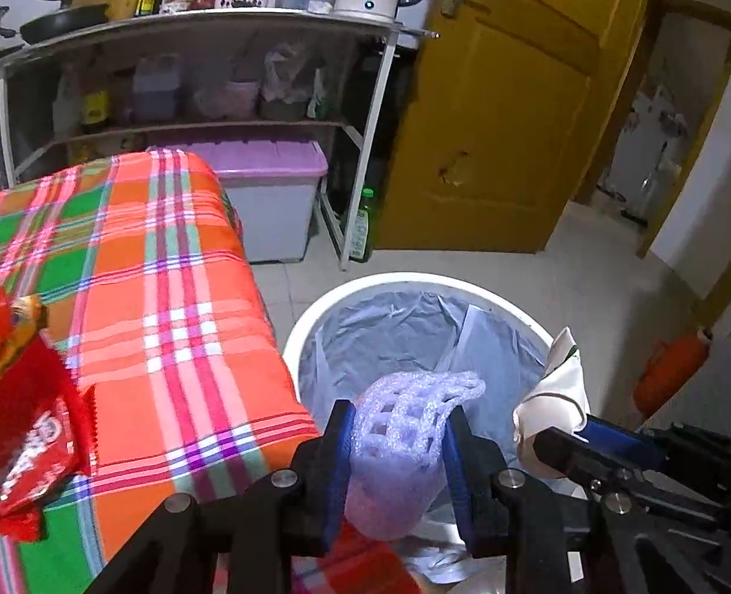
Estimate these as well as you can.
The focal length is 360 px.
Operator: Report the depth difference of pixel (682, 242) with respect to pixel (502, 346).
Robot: Approximately 1.299 m.
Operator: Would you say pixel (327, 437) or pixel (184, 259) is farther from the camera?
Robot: Looks like pixel (184, 259).
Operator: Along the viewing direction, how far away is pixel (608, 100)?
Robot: Roughly 0.997 m from the viewpoint.
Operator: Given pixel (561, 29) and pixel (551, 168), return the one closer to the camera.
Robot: Pixel (561, 29).
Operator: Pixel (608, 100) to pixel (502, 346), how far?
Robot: Roughly 1.315 m.
